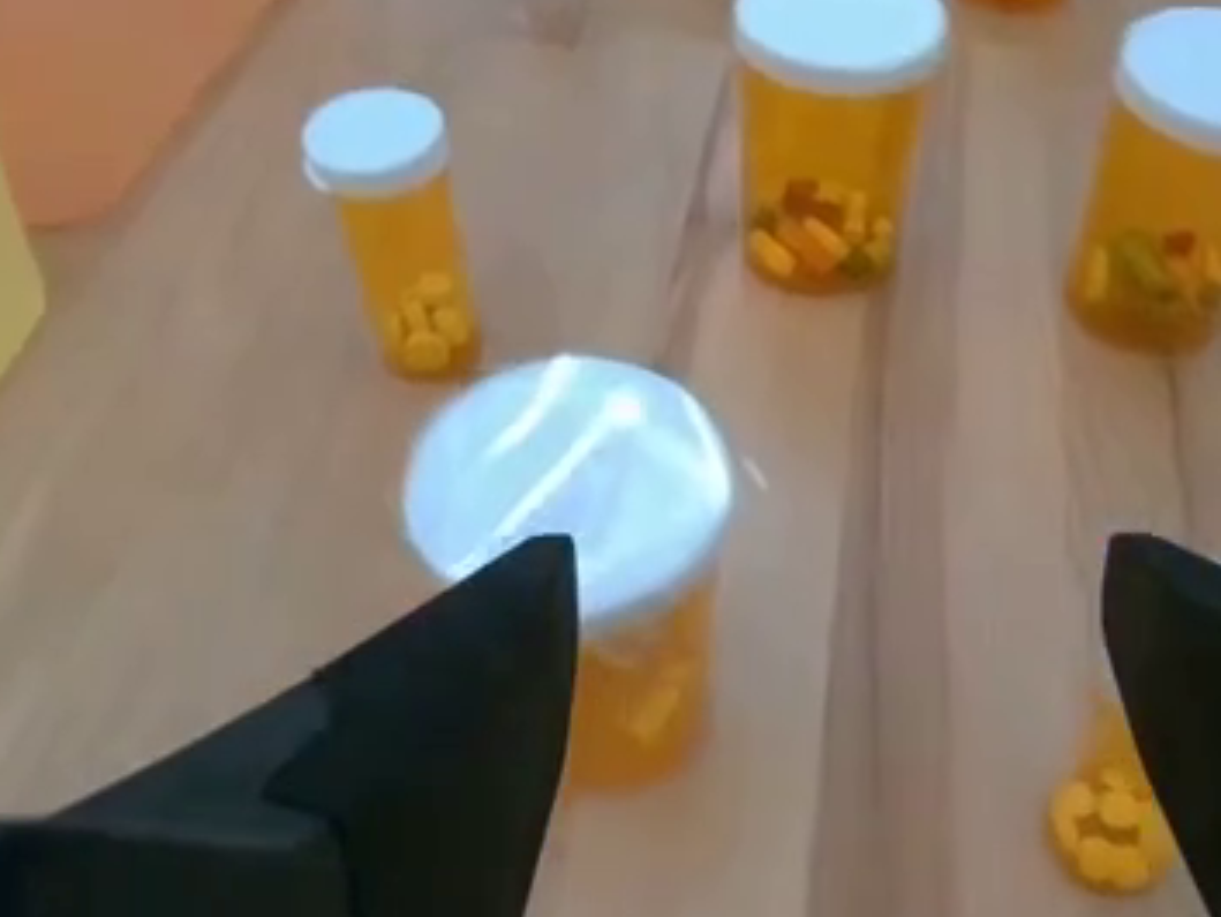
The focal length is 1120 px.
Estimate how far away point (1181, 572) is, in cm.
9.4
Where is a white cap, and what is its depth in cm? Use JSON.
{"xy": [572, 451], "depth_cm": 15.6}
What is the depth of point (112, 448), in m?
0.235
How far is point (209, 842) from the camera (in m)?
0.048
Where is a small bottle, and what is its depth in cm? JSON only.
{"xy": [842, 19], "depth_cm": 23.2}
